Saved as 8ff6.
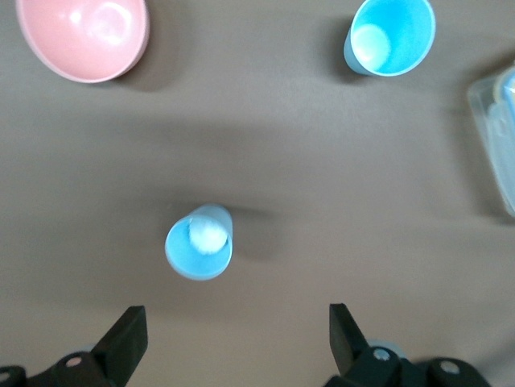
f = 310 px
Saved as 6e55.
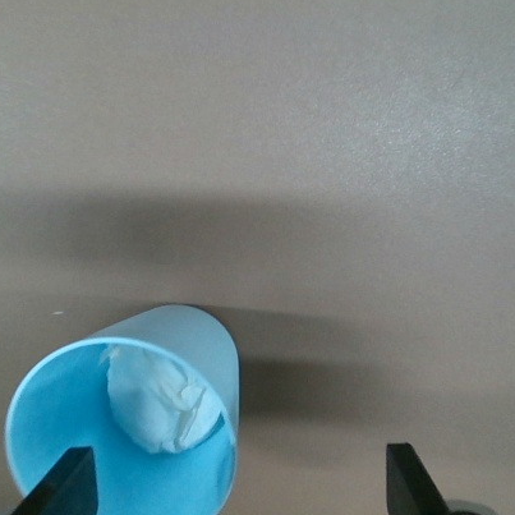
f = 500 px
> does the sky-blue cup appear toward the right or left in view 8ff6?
right
